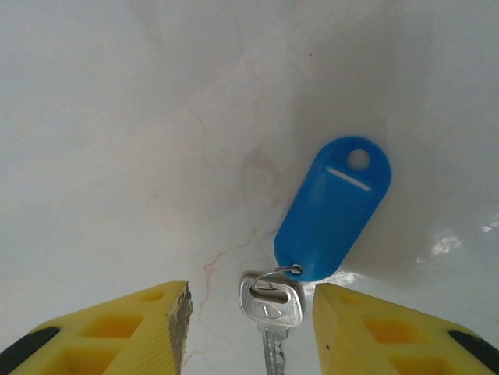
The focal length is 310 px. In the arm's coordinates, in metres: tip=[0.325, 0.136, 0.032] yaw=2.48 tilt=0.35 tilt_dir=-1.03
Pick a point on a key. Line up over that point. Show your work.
Key: at (272, 303)
Going straight down, the gripper lands at: (267, 266)
Gap right in the image ≈ 0.002 m
Gap up in the image ≈ -0.015 m
Image right, in the arm's axes = (cos(yaw), sin(yaw)) = (cos(2.48), sin(2.48)) = (-0.789, 0.614)
Image up, in the arm's axes = (-sin(yaw), cos(yaw)) = (-0.614, -0.789)
Move = gap right × image right + gap up × image up = 0.002 × (-0.789, 0.614) + (-0.015) × (-0.614, -0.789) = (0.008, 0.013) m
New position = tip + move = (0.325, 0.136) + (0.008, 0.013) = (0.333, 0.149) m
Distance to move = √(0.008² + 0.013²) = 0.015 m
Lined up before moving (within 0.02 m)? 0.015 < 0.02, so yes
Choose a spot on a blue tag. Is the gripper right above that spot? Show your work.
Blue tag: at (334, 209)
Going straight down, the gripper lands at: (267, 266)
Gap right in the image ≈ 0.021 m
Gap up in the image ≈ 0.027 m
Image right, in the arm's axes = (cos(yaw), sin(yaw)) = (cos(2.48), sin(2.48)) = (-0.789, 0.614)
Image up, in the arm's axes = (-sin(yaw), cos(yaw)) = (-0.614, -0.789)
Move = gap right × image right + gap up × image up = 0.021 × (-0.789, 0.614) + 0.027 × (-0.614, -0.789) = (-0.033, -0.008) m
New position = tip + move = (0.325, 0.136) + (-0.033, -0.008) = (0.292, 0.128) m
Distance to move = √((-0.033)² + (-0.008)²) = 0.034 m
Lined up (within 0.02 m)? 0.034 ≥ 0.02, so no
